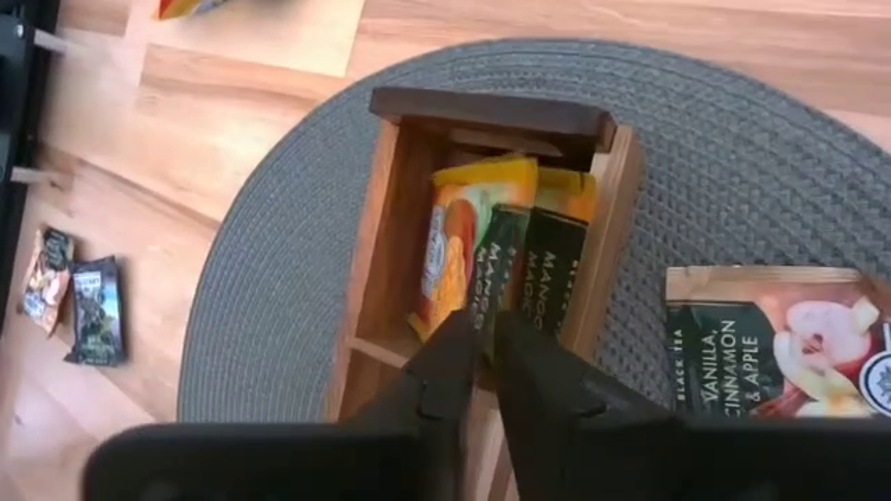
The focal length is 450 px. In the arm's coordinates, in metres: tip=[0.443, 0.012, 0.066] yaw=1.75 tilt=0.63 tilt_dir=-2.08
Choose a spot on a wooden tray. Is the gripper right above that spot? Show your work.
Wooden tray: at (383, 209)
Where the gripper would land: (561, 306)
Offset right in the image: about -0.047 m
Offset up in the image: about 0.034 m
Image right, in the arm's axes = (cos(yaw), sin(yaw)) = (cos(1.75), sin(1.75)) = (-0.178, 0.984)
Image up, in the arm's axes = (-sin(yaw), cos(yaw)) = (-0.984, -0.178)
Move = offset right * image right + offset up * image up = -0.047 * (-0.178, 0.984) + 0.034 * (-0.984, -0.178) = (-0.025, -0.052) m
Target = tip + move = (0.443, 0.012) + (-0.025, -0.052) = (0.418, -0.040) m
Distance to move = sqrt((-0.025)^2 + (-0.052)^2) = 0.058 m
Lined up (within 0.02 m)? 0.058 >= 0.02, so no
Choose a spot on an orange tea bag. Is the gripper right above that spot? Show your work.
Orange tea bag: at (467, 238)
Where the gripper would land: (561, 306)
Offset right in the image: about -0.014 m
Offset up in the image: about 0.024 m
Image right, in the arm's axes = (cos(yaw), sin(yaw)) = (cos(1.75), sin(1.75)) = (-0.178, 0.984)
Image up, in the arm's axes = (-sin(yaw), cos(yaw)) = (-0.984, -0.178)
Move = offset right * image right + offset up * image up = -0.014 * (-0.178, 0.984) + 0.024 * (-0.984, -0.178) = (-0.021, -0.018) m
Target = tip + move = (0.443, 0.012) + (-0.021, -0.018) = (0.422, -0.006) m
Distance to move = sqrt((-0.021)^2 + (-0.018)^2) = 0.028 m
Lined up (within 0.02 m)? 0.028 >= 0.02, so no
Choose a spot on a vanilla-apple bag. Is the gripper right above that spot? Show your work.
Vanilla-apple bag: at (773, 341)
Where the gripper would land: (561, 306)
Offset right in the image: about 0.066 m
Offset up in the image: about -0.007 m
Image right, in the arm's axes = (cos(yaw), sin(yaw)) = (cos(1.75), sin(1.75)) = (-0.178, 0.984)
Image up, in the arm's axes = (-sin(yaw), cos(yaw)) = (-0.984, -0.178)
Move = offset right * image right + offset up * image up = 0.066 * (-0.178, 0.984) + (-0.007) * (-0.984, -0.178) = (-0.005, 0.066) m
Target = tip + move = (0.443, 0.012) + (-0.005, 0.066) = (0.438, 0.078) m
Distance to move = sqrt((-0.005)^2 + 0.066^2) = 0.066 m
Lined up (within 0.02 m)? 0.066 >= 0.02, so no
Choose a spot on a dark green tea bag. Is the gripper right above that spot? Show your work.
Dark green tea bag: at (497, 272)
Where the gripper would land: (561, 306)
Offset right in the image: about -0.002 m
Offset up in the image: about 0.014 m
Image right, in the arm's axes = (cos(yaw), sin(yaw)) = (cos(1.75), sin(1.75)) = (-0.178, 0.984)
Image up, in the arm's axes = (-sin(yaw), cos(yaw)) = (-0.984, -0.178)
Move = offset right * image right + offset up * image up = -0.002 * (-0.178, 0.984) + 0.014 * (-0.984, -0.178) = (-0.013, -0.004) m
Target = tip + move = (0.443, 0.012) + (-0.013, -0.004) = (0.430, 0.008) m
Distance to move = sqrt((-0.013)^2 + (-0.004)^2) = 0.014 m
Lined up (within 0.02 m)? 0.014 < 0.02, so yes
